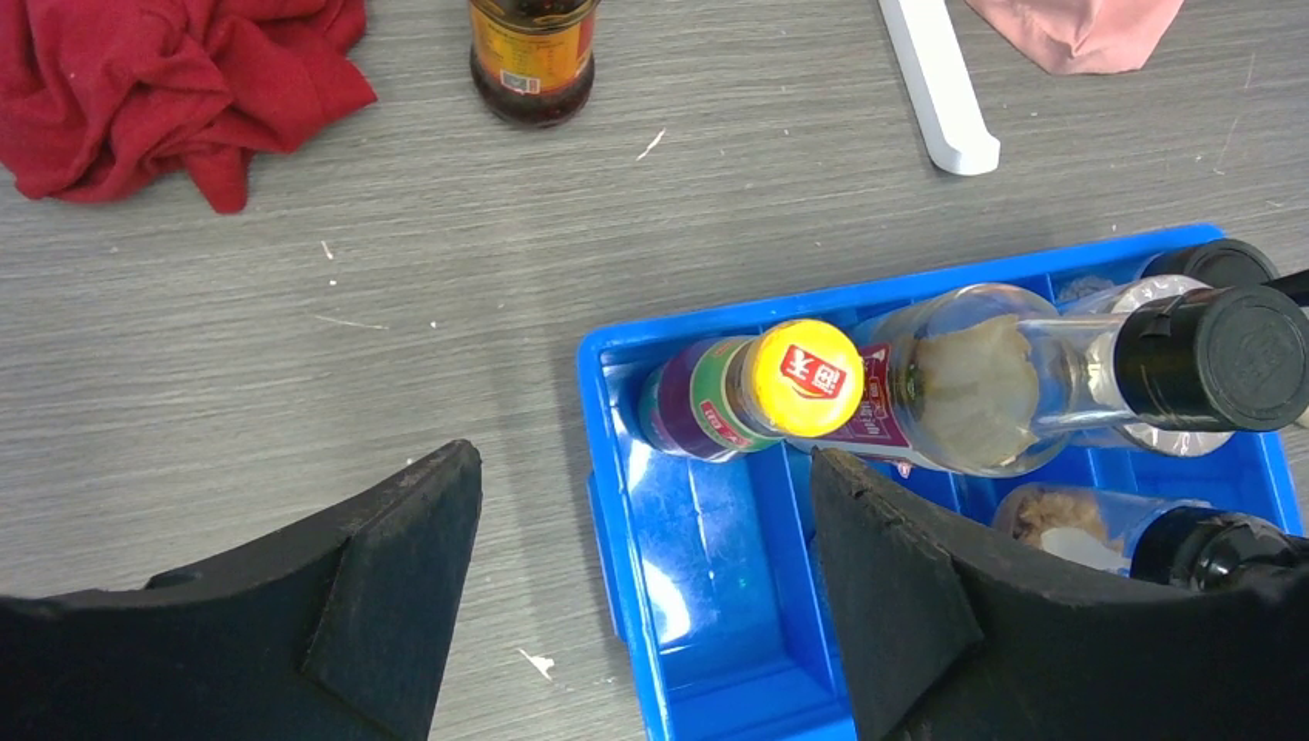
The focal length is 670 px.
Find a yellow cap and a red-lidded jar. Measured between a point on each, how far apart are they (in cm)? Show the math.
Yellow cap: at (801, 369), depth ~ 18.3 cm
Red-lidded jar: at (533, 65), depth ~ 30.6 cm
Offset in the image plane ~ 17.1 cm
Depth offset = 30.6 - 18.3 = 12.3 cm
Total distance = sqrt(offset in the image plane**2 + depth offset**2) = sqrt(17.1**2 + 12.3**2) = 21.1 cm
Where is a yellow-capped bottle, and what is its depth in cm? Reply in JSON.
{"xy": [743, 392], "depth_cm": 19.7}
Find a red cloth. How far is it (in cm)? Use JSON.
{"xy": [152, 85], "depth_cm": 28.3}
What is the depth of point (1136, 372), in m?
0.148
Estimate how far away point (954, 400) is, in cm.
20.3
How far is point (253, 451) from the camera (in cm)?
33.7
